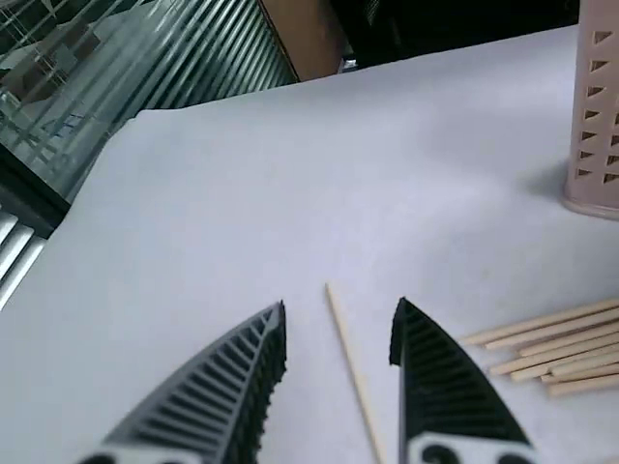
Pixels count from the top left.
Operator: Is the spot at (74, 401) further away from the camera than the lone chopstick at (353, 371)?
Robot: yes
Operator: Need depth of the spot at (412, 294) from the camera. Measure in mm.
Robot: It's about 307mm away.
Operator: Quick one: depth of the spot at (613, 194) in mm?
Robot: It's 276mm away.
